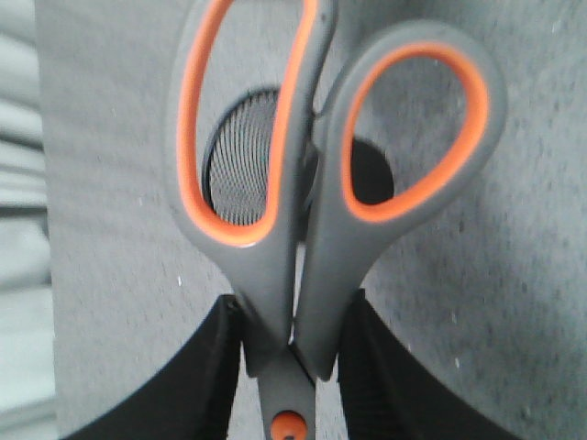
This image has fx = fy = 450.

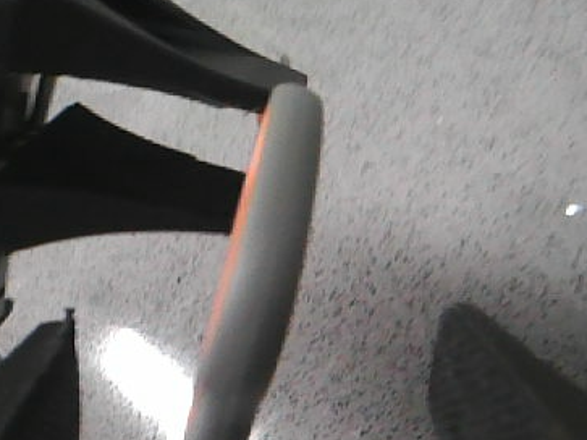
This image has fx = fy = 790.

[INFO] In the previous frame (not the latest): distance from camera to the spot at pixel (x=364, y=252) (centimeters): 10.7
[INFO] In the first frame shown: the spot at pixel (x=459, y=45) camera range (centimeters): 10.4
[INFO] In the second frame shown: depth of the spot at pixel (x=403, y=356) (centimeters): 37.2
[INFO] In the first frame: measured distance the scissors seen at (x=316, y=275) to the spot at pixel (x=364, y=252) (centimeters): 1.3
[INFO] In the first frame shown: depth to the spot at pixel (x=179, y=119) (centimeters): 10.2
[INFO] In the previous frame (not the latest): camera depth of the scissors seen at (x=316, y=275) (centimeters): 10.7
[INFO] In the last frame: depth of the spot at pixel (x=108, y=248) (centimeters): 56.7
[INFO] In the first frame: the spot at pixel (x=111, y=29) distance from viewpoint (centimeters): 54.8
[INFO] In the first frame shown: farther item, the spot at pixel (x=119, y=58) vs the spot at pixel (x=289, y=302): spot at pixel (x=119, y=58)
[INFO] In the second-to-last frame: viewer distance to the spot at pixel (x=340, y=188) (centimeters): 10.2
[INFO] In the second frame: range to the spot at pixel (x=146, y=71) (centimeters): 19.1
